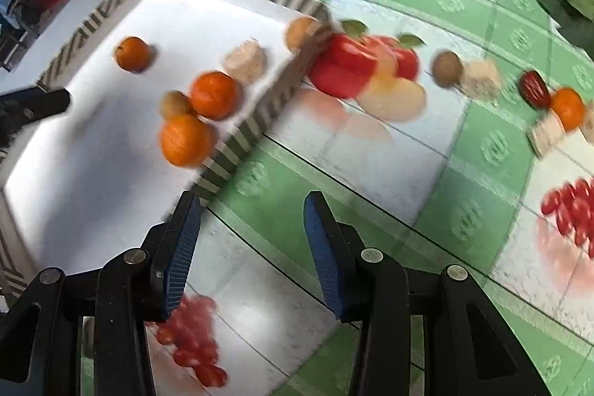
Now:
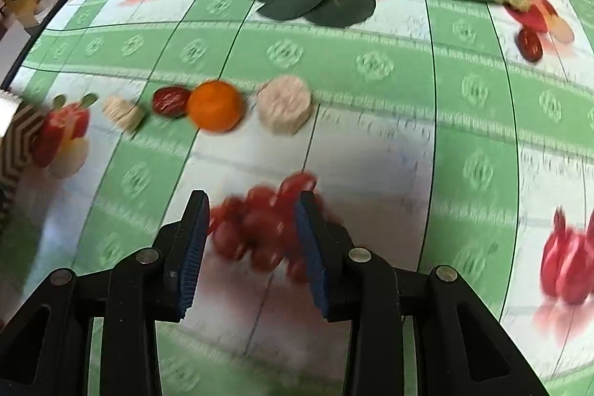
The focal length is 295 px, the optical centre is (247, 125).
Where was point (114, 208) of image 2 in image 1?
[474, 173]
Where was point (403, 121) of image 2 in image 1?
out of view
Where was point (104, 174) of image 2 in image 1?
[458, 133]
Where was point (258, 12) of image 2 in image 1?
[558, 30]
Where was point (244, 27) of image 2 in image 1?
[552, 38]
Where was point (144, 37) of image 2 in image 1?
[462, 2]
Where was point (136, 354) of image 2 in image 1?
on the gripper
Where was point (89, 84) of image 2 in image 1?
[403, 23]
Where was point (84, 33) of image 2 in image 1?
out of view
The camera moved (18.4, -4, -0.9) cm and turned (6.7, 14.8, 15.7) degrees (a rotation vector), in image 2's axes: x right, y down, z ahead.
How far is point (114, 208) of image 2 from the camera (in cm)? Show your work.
Same point in image 1: (474, 173)
Lens distortion: too large to triangulate
Depth ≈ 16.9 cm
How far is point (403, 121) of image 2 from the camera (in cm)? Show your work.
Same point in image 1: out of view, so can't triangulate
Depth ≈ 14.5 cm
